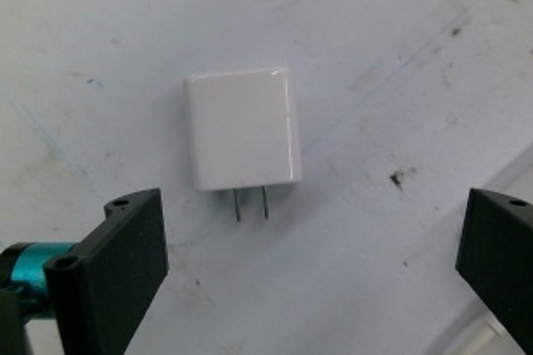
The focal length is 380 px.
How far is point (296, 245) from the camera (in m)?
0.186
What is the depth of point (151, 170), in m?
0.182
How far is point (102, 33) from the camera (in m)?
0.176
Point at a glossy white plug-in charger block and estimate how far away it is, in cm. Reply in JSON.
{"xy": [244, 142], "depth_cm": 15.4}
